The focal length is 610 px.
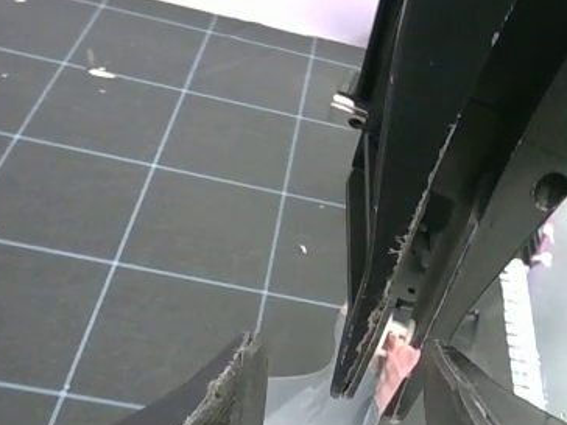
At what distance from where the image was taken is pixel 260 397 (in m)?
0.138

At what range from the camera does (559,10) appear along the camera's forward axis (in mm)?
128

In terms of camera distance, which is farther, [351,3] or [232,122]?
[351,3]

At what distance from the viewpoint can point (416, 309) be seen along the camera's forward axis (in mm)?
163

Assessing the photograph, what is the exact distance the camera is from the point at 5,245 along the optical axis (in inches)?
17.58

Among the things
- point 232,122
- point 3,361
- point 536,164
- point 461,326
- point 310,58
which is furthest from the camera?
point 310,58

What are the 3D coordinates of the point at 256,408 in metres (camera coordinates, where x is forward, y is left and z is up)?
(0.132, 0.006, -0.043)

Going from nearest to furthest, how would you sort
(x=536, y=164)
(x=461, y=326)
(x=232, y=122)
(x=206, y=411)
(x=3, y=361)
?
(x=206, y=411) → (x=536, y=164) → (x=3, y=361) → (x=461, y=326) → (x=232, y=122)

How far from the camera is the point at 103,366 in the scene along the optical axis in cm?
39.3

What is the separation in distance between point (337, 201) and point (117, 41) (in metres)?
0.275

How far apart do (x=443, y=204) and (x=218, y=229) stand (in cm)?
33.5

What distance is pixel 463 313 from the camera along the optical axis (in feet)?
0.504

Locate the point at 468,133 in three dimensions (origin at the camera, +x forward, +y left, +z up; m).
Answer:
(0.161, -0.049, 0.021)

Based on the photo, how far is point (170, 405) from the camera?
0.101 metres

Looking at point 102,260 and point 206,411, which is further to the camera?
point 102,260

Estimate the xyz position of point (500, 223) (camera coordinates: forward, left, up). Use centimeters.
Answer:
(14.4, -5.3, -0.2)

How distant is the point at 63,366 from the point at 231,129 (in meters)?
0.260

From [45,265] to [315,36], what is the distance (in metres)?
0.398

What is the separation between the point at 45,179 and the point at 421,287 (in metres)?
0.396

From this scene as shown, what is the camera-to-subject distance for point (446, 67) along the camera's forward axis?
0.433 feet

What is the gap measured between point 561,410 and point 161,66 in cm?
46.4

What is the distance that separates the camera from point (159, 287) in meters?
0.439

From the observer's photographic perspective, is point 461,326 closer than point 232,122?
Yes
